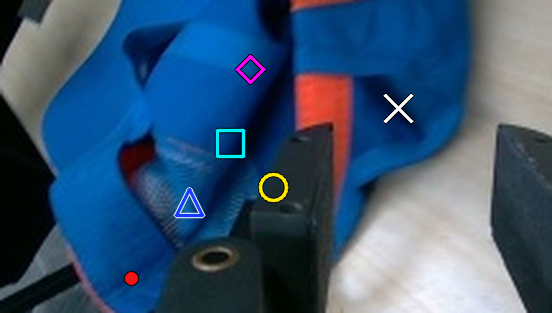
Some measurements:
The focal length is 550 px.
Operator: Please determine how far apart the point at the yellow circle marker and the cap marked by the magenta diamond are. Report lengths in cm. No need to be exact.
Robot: approximately 12cm
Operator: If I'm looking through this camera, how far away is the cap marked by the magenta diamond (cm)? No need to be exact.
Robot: approximately 19cm
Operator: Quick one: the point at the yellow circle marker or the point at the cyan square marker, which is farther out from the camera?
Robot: the point at the cyan square marker
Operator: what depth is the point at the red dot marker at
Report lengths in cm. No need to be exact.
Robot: approximately 22cm
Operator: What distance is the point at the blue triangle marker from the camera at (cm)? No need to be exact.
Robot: approximately 21cm
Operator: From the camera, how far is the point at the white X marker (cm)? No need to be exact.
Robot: approximately 17cm
